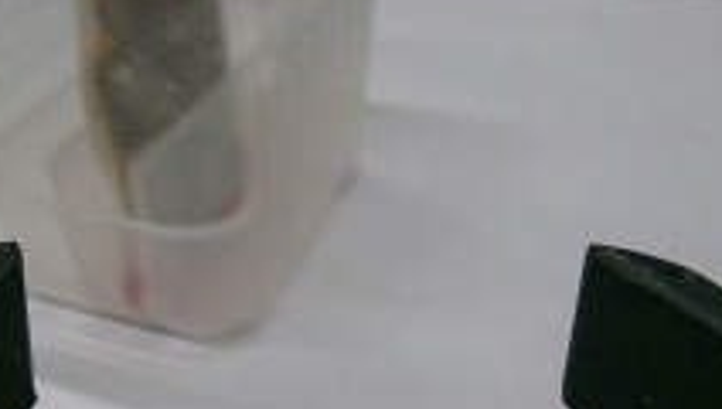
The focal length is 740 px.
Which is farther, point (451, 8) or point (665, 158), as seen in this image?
point (451, 8)

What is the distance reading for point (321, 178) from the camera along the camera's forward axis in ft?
0.875

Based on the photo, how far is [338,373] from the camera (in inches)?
8.89

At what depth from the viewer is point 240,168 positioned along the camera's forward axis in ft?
0.713

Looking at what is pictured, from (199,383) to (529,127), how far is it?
0.194 m

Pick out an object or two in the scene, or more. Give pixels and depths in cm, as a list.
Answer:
- packet (151,18): 19.9 cm

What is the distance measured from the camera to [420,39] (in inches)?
16.80

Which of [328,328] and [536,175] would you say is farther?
[536,175]

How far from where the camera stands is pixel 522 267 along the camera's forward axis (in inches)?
10.49

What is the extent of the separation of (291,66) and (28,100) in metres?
0.112

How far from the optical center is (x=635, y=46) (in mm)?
411

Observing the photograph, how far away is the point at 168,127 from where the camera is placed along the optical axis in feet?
0.698

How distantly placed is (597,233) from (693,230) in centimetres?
3.2

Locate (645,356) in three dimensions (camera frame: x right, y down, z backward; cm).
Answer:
(3.3, 1.8, -9.2)

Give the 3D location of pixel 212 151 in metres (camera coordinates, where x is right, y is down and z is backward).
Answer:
(-0.044, -0.016, -0.215)

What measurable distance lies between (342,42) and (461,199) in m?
0.085

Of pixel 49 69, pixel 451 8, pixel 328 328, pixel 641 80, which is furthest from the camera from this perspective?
pixel 451 8

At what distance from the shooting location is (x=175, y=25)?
0.676ft
